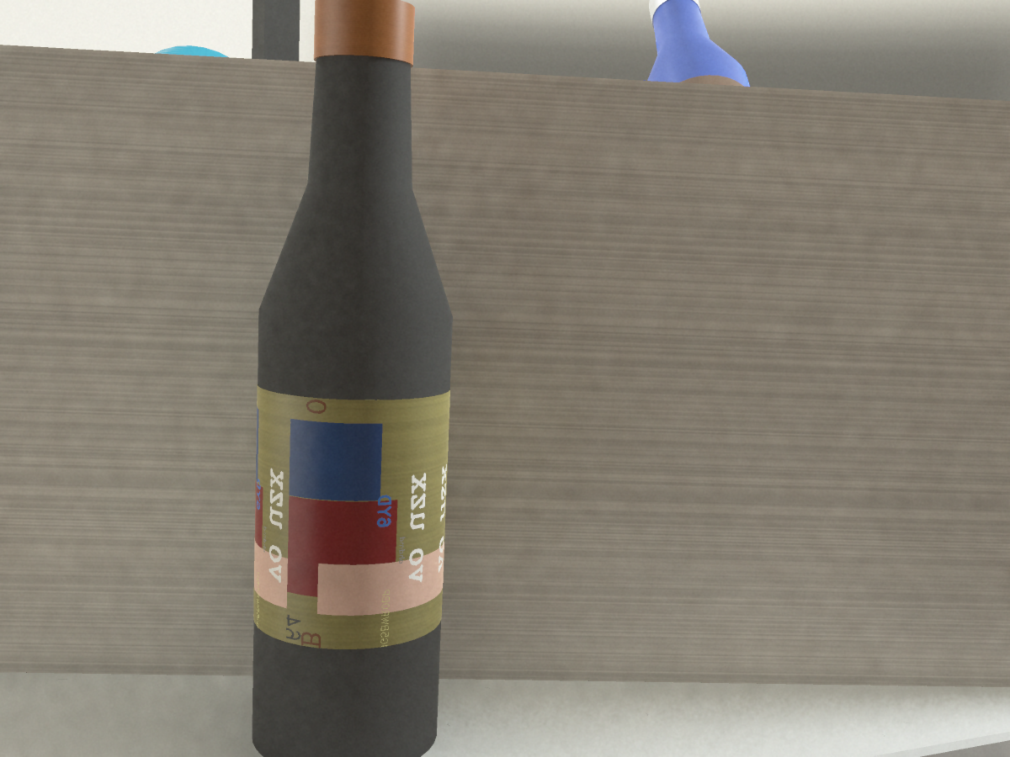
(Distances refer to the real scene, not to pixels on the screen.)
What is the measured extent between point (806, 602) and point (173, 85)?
29.4cm

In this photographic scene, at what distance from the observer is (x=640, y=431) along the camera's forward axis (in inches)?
15.75

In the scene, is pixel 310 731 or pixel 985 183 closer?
pixel 310 731

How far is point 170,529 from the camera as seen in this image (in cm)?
39.3

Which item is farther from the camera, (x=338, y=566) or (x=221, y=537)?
(x=221, y=537)

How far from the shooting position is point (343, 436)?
1.042 ft

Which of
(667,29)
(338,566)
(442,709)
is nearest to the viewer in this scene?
(338,566)

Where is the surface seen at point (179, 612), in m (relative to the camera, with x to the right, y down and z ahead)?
(-0.118, 0.085, 0.397)

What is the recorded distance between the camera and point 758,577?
0.411 meters

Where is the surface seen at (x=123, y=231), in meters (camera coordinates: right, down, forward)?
(-0.132, -0.051, 0.378)

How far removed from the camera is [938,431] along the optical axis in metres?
0.408

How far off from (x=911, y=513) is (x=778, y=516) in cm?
5.1

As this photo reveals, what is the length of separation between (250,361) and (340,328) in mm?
85

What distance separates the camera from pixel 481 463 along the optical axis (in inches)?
15.65

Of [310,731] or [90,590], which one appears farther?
[90,590]

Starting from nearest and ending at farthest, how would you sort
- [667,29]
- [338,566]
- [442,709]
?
1. [338,566]
2. [442,709]
3. [667,29]

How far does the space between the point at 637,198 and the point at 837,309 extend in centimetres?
8.4

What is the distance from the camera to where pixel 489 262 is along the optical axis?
0.388 meters

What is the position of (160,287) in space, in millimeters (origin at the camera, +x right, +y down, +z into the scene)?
(-120, -32, 382)

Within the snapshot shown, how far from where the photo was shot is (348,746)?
0.330m

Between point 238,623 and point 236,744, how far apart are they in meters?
0.059

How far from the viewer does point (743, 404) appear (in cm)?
40.1

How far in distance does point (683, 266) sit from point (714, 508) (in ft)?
0.296
